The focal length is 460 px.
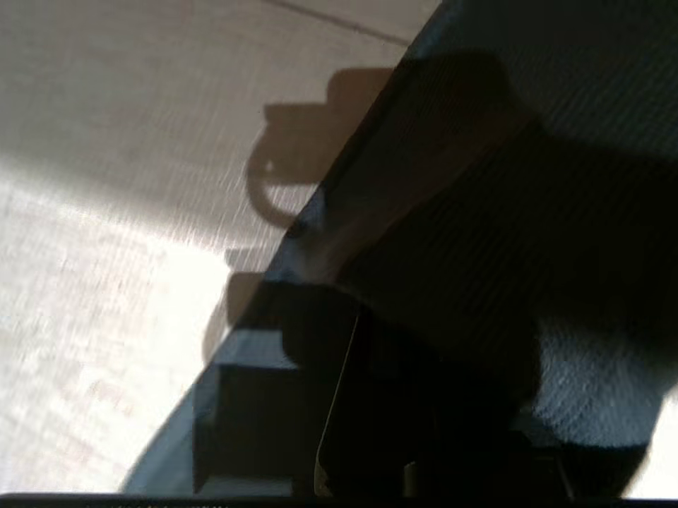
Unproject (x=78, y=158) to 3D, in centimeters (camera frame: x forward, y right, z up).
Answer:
(14.0, -7.6, 2.8)

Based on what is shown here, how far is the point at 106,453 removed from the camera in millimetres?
149

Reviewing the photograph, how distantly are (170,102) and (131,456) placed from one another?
111 mm

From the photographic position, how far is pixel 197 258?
13.8 cm

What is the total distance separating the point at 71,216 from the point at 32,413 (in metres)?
0.065

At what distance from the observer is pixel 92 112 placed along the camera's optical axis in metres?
0.138

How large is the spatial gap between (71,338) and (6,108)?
7.1 cm

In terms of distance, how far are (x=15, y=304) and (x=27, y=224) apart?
0.026m

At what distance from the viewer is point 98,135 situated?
13.8cm

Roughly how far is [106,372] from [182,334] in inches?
1.09

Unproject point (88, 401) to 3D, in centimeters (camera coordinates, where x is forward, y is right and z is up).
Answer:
(14.8, -7.8, -4.6)

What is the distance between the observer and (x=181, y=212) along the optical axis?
13.8cm

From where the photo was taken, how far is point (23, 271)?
0.146 m

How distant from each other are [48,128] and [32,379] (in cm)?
7.8

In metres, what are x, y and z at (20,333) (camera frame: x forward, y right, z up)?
(0.149, -0.099, -0.025)

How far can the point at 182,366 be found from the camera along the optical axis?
5.62 inches

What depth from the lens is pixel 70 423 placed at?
0.490 ft

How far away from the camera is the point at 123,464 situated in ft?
0.493
